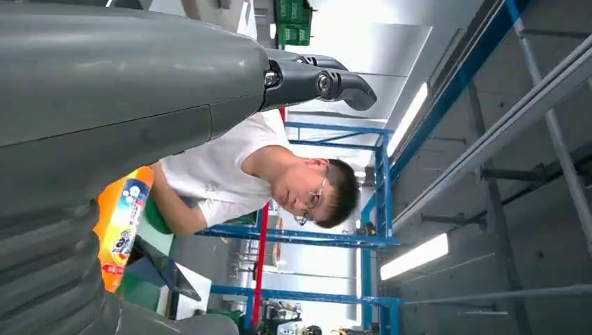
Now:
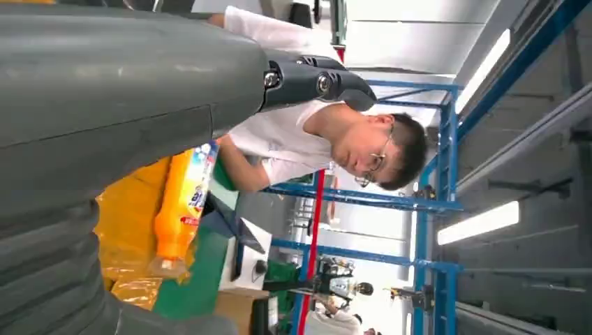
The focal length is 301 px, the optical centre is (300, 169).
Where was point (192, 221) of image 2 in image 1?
[116, 269]
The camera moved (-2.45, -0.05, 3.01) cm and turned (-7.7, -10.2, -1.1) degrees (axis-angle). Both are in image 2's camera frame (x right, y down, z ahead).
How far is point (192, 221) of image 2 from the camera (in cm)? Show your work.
In image 1: (116, 269)
Lens distortion: small
Without the rotation = (116, 269) rotated by (7.7, 10.2, 1.1) degrees = (186, 217)
Shift in x = 186 - 192 = -6 px, too small to triangulate
Estimated depth ≈ 54.4 cm
